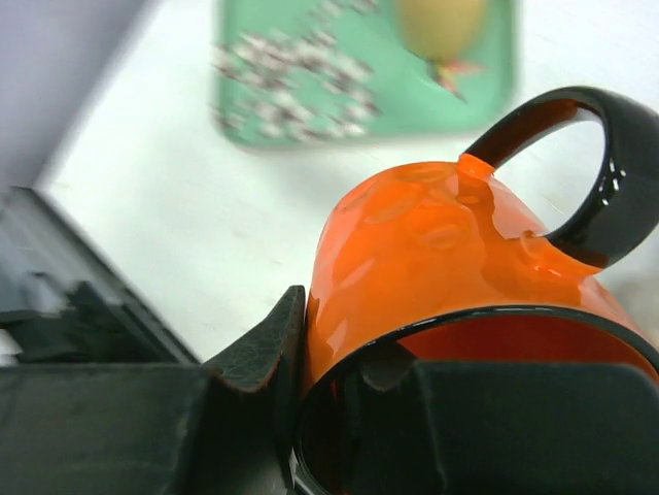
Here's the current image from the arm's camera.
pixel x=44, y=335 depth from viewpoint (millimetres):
378
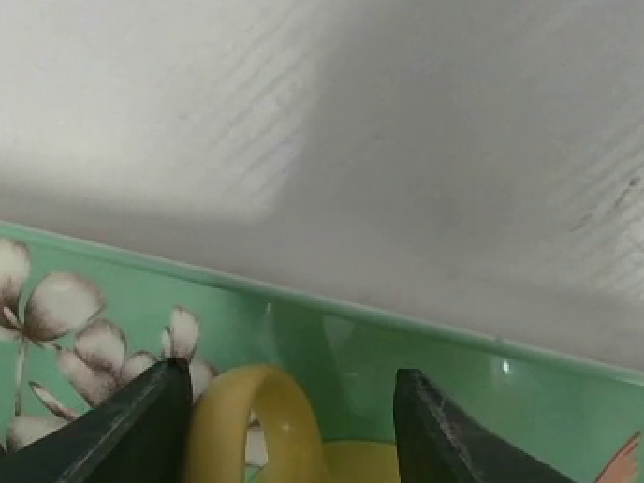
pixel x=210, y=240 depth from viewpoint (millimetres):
168
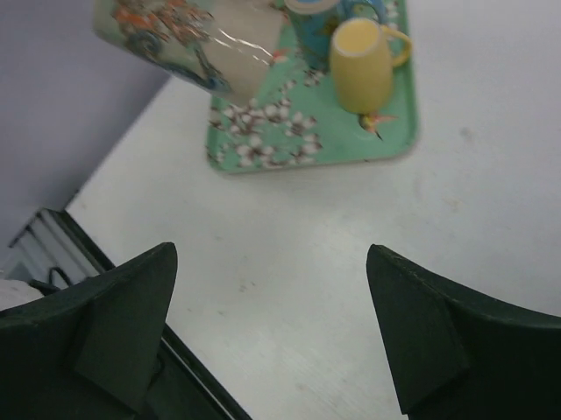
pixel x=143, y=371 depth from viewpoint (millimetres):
111
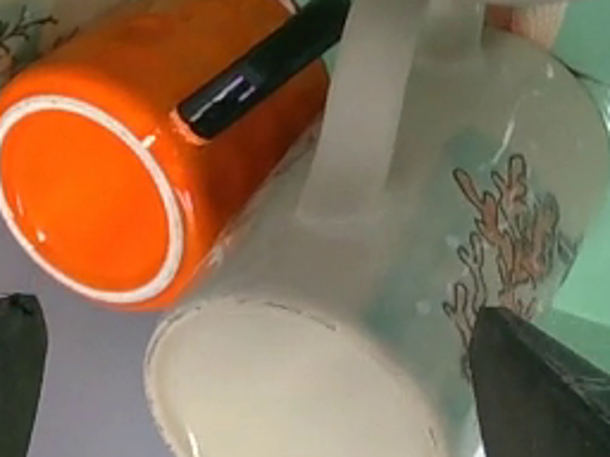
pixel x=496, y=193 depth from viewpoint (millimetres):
229
